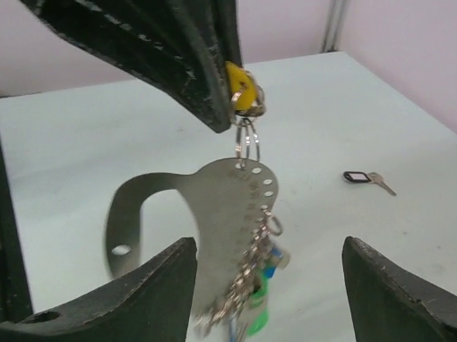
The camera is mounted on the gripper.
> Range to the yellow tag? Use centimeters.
About 14.7 cm.
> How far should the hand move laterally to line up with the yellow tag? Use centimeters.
1.1 cm left.
